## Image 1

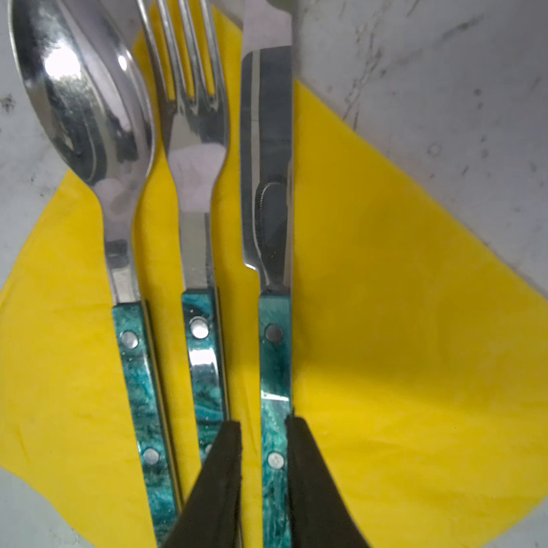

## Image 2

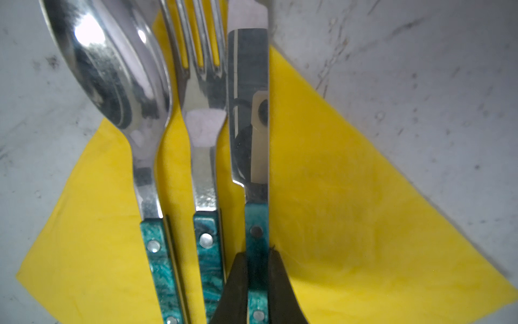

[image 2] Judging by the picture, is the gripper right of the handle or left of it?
right
